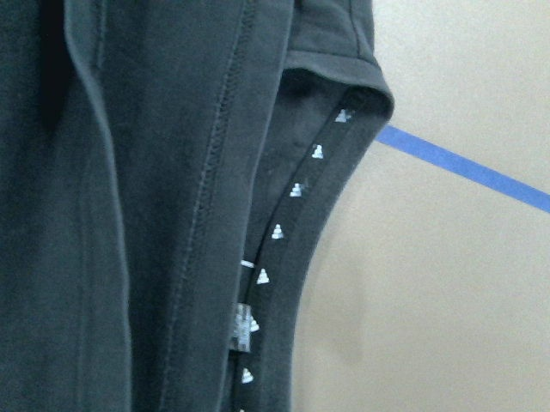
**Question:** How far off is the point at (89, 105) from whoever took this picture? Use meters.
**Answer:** The depth is 0.145 meters.

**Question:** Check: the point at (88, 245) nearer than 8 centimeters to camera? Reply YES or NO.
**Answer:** NO

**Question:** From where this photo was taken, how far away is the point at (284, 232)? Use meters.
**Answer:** I'd say 0.172 meters.

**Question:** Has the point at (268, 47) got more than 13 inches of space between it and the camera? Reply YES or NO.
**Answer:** NO

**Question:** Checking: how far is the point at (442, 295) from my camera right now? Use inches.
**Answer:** Around 7.8 inches.

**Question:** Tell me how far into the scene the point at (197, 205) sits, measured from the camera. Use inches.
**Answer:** About 6.1 inches from the camera.

